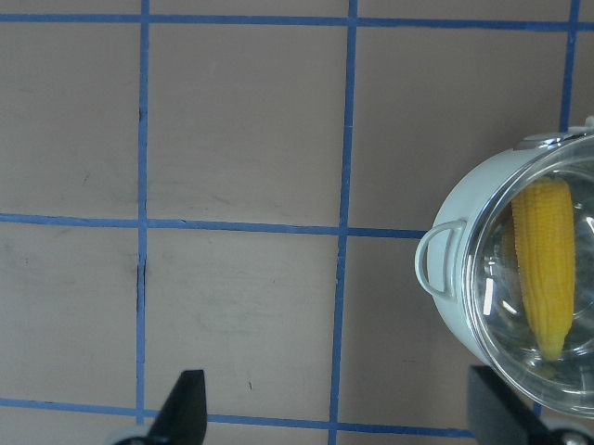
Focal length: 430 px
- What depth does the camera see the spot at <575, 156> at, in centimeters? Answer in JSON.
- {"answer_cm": 35.8}
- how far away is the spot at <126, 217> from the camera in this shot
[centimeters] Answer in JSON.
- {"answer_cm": 51.9}
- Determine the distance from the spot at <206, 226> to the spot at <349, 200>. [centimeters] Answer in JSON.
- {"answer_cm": 17.3}
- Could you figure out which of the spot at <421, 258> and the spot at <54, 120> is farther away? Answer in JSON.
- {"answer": "spot at <54, 120>"}
